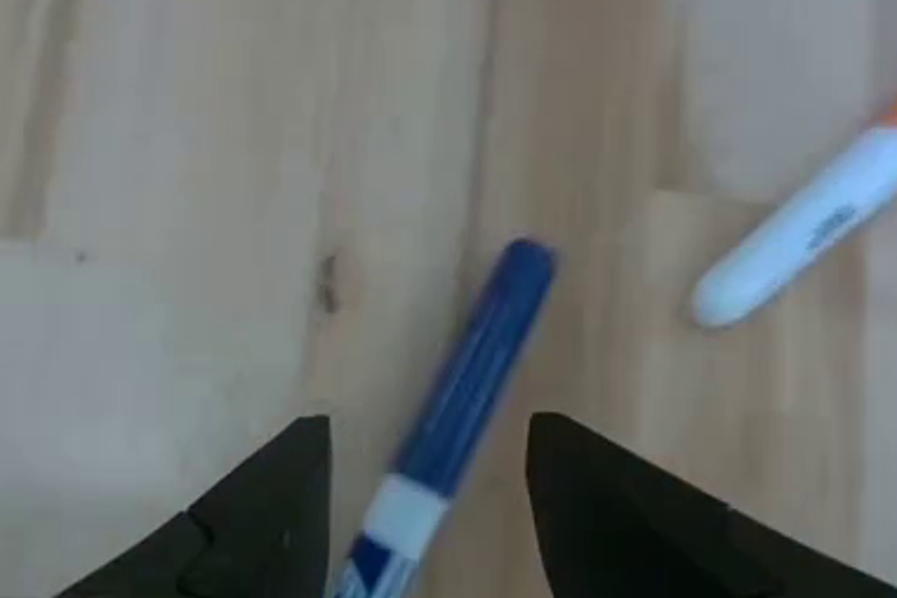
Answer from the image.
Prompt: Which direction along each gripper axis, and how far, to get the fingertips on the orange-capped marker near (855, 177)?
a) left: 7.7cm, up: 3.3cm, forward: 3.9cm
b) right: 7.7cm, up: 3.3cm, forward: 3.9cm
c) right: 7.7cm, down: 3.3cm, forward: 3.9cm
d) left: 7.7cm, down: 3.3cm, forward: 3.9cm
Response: b

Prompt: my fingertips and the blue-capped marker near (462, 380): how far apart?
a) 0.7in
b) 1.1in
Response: a

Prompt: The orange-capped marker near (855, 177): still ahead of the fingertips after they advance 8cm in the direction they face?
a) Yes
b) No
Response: b

